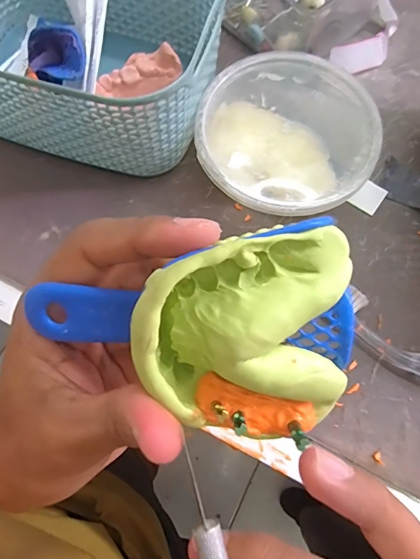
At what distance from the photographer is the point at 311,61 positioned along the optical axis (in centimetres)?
25.8

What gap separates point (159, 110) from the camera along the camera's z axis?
8.13 inches

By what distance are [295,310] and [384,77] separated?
26.4cm

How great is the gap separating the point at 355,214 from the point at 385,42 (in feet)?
0.439

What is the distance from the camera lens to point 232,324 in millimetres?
115

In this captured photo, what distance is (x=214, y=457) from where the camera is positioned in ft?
1.429

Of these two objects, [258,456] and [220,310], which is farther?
[258,456]

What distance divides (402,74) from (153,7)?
0.180 m

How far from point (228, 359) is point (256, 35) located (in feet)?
0.873

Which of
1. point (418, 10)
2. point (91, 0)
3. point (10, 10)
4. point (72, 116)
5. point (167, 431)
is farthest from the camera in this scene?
point (418, 10)

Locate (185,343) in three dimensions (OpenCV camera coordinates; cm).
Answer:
(-0.7, 1.9, 12.8)

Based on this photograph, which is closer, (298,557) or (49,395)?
(298,557)

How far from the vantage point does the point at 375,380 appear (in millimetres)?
240

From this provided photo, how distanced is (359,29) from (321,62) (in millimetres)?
82

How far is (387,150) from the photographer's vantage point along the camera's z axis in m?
0.288

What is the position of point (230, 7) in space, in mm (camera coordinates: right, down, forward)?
(14, -196, 305)

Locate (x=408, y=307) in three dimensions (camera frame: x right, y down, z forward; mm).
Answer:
(118, 17, 253)

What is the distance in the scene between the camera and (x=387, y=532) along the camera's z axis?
116 millimetres

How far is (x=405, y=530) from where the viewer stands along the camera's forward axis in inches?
4.57

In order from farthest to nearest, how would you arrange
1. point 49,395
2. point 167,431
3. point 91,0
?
point 91,0
point 49,395
point 167,431

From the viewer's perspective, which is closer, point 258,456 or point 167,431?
point 167,431

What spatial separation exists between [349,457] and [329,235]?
0.518ft

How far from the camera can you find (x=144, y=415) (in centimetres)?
11.8
